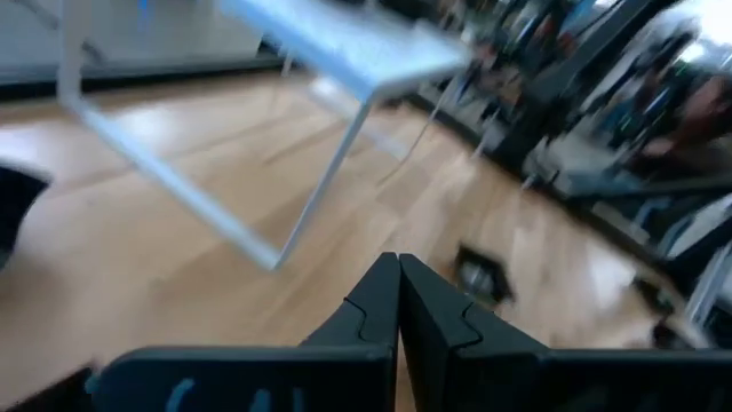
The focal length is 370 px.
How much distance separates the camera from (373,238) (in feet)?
1.144

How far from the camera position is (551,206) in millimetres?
670

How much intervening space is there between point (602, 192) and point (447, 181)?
0.331 meters

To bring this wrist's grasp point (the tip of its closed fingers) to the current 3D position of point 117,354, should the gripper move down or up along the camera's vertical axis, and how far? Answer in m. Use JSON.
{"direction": "down", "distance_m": 0.052}

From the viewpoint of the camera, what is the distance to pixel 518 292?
398 millimetres

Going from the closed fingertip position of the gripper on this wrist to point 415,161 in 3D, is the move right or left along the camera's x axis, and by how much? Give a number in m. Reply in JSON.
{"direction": "right", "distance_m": 0.057}

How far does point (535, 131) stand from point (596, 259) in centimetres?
24.2

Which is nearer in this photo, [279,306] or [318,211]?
[279,306]

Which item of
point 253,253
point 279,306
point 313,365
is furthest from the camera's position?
point 253,253

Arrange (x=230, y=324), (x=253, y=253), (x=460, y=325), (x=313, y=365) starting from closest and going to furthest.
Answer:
(x=313, y=365), (x=460, y=325), (x=230, y=324), (x=253, y=253)

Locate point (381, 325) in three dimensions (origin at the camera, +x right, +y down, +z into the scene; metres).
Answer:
(0.002, 0.020, 0.064)

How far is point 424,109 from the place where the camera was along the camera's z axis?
0.740 meters

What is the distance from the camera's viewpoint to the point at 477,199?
533 millimetres

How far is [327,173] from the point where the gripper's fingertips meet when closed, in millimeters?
119

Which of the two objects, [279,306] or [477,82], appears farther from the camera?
[477,82]

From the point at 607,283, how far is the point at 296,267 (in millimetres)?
476

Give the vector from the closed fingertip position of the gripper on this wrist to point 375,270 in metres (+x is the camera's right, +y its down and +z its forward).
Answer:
(-0.008, -0.004, -0.018)

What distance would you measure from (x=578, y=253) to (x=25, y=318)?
0.616 m

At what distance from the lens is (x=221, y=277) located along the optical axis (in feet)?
0.786

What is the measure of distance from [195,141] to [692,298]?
78.2 cm

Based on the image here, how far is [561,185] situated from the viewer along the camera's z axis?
69.6cm

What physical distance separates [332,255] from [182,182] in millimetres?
130

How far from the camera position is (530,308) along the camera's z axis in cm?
38.5

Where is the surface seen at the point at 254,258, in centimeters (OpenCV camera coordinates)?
(-8.1, 3.4, 26.4)

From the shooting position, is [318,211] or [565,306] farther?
[565,306]

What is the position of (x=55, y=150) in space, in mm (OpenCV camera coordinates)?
(-216, -41, 252)

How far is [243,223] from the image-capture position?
284 millimetres
